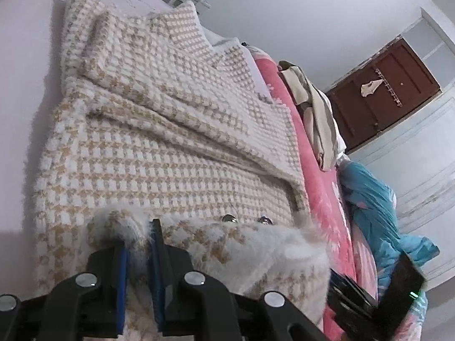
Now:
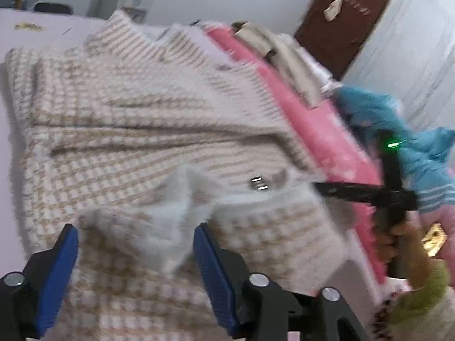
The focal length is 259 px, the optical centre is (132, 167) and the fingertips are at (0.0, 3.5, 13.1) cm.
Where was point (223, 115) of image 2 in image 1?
[256, 145]
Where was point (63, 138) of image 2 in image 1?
[108, 103]
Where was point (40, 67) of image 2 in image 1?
[104, 20]
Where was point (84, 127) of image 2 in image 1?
[132, 102]
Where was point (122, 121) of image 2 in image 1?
[169, 111]
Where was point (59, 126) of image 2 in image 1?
[107, 89]
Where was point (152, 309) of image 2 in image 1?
[143, 319]
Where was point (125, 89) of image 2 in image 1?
[178, 80]
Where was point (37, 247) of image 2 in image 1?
[42, 216]
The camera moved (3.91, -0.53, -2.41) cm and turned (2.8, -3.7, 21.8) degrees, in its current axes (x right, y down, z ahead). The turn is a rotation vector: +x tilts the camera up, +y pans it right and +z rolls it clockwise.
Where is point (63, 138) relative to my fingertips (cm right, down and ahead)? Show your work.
In image 1: (108, 103)
Lens distortion: small
With the camera's turn undone = (108, 103) rotated by (-2.8, 3.7, -21.8) degrees = (105, 126)
Parallax in x = 105 - 63 = 42 px
Pixels from centre = 105 - 132 = -27 px
Depth = (focal length · move right - pixels from centre · move ahead) / parallax = (259 · 3.91 - (-27) · (-2.41)) / 42 = (1012.69 - 65.07) / 42 = 947.62 / 42 = 22.6 cm
Right of the camera ≈ -6.2 cm
Down from the camera ≈ -2.7 cm
Offset = (right, down, depth) - fingertips = (-6.2, -2.7, 22.6) - (0.0, 3.5, 13.1) = (-6.2, -6.2, 9.5) cm
Between the fingers? no
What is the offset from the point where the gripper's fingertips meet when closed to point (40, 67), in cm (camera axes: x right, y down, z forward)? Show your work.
In image 1: (104, 20)
Lens distortion: large, but it has little effect on this depth
With the camera's turn undone = (104, 20) rotated by (-2.8, 3.7, -21.8) degrees = (73, 54)
Parallax in x = 73 - 40 = 33 px
Pixels from centre = 73 - 132 = -59 px
Depth = (focal length · move right - pixels from centre · move ahead) / parallax = (259 · 3.91 - (-59) · (-2.41)) / 33 = (1012.69 - 142.19) / 33 = 870.5 / 33 = 26.4 cm
Right of the camera ≈ -10.4 cm
Down from the camera ≈ -11.3 cm
Offset = (right, down, depth) - fingertips = (-10.4, -11.3, 26.4) - (0.0, 3.5, 13.1) = (-10.4, -14.8, 13.3) cm
Between the fingers? no
